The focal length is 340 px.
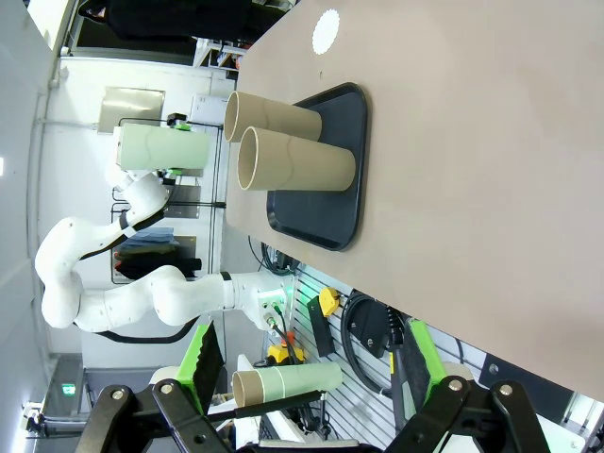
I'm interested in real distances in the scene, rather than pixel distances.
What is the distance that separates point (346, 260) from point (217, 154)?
3938mm

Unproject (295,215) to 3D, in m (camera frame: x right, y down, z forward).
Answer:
(-0.013, -0.040, 0.668)

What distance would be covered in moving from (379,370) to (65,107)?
14.217 feet

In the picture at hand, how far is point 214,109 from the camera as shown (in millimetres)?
3950

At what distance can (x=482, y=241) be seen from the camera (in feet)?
1.01

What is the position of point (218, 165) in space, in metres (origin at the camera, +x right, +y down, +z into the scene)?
(-1.062, -0.891, 4.161)

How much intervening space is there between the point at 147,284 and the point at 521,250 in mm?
889

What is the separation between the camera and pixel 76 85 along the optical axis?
125.71 inches

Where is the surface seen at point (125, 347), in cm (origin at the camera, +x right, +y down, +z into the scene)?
(-237.2, 149.2, 396.8)

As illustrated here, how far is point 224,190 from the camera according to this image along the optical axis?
424.6 cm

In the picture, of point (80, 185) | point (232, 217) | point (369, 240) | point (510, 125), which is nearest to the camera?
point (510, 125)

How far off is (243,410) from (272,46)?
880 mm

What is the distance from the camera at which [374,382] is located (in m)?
0.67

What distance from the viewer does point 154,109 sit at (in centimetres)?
372.5

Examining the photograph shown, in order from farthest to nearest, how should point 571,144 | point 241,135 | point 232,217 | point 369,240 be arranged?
point 232,217 → point 241,135 → point 369,240 → point 571,144

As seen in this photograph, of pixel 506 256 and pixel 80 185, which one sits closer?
pixel 506 256

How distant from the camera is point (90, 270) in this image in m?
3.68

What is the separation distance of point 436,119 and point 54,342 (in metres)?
4.94

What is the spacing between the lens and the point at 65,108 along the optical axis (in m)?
3.19

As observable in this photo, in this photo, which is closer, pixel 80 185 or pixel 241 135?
pixel 241 135

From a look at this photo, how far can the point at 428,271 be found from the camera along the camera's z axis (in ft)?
1.22

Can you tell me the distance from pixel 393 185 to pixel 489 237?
15.7 cm

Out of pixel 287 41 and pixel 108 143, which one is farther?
pixel 108 143
